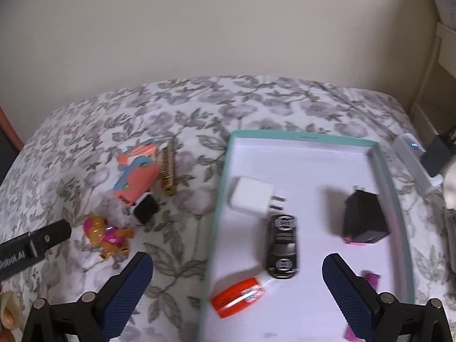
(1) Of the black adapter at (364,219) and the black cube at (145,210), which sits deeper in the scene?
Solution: The black cube
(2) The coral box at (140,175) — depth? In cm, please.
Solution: 24.5 centimetres
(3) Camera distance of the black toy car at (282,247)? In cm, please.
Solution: 18.7 centimetres
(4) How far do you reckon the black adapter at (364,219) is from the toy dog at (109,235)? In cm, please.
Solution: 29.7 centimetres
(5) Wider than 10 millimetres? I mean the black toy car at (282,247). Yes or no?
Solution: Yes
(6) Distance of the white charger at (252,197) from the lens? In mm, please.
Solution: 229 millimetres
